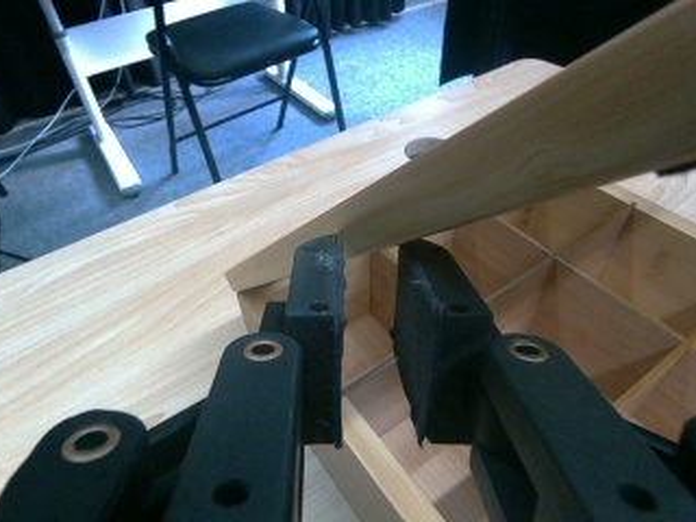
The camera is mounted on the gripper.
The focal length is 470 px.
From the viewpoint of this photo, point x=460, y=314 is 0.076 metres away.
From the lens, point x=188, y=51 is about 1.101 metres away.
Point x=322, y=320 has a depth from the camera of 0.077 metres.
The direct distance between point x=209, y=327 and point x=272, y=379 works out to 0.270 metres.
